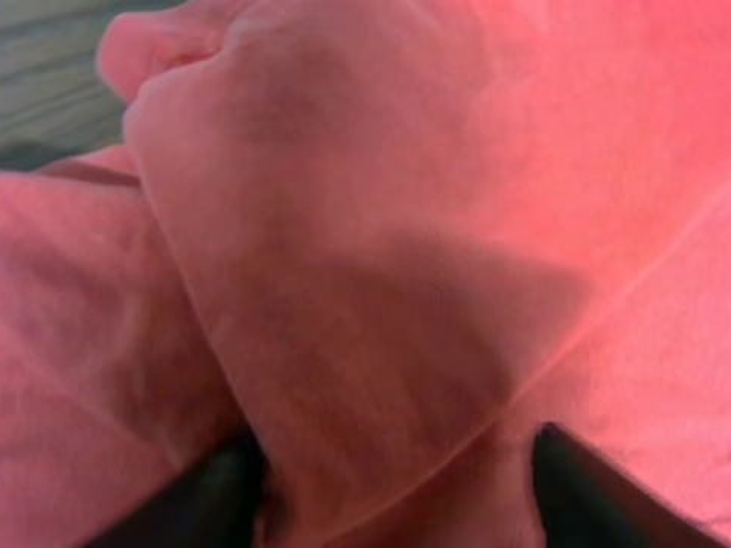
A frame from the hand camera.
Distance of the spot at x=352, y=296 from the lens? 9.4 cm
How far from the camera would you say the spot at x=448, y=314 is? 10.0 cm
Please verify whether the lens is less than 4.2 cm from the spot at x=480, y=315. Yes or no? no
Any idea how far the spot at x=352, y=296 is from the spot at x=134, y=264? 4.3 cm
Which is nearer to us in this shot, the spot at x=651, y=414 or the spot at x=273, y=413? the spot at x=273, y=413
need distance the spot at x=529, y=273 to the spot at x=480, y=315 1.6 cm
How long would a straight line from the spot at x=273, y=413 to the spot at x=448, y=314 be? 3.9 cm
